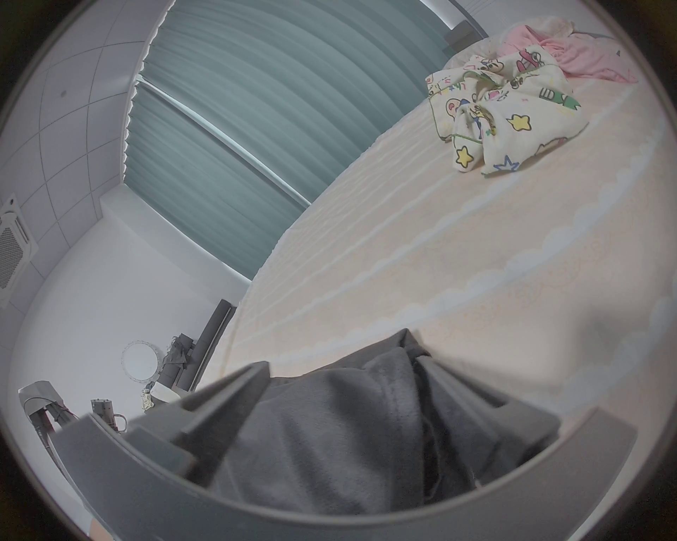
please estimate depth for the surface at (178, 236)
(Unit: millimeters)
1969 mm
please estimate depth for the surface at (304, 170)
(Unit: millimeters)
1399 mm
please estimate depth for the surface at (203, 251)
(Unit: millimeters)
2165 mm
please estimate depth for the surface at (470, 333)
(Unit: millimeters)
89 mm
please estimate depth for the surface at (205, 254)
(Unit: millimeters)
2178 mm
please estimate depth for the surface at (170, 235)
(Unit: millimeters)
1881 mm
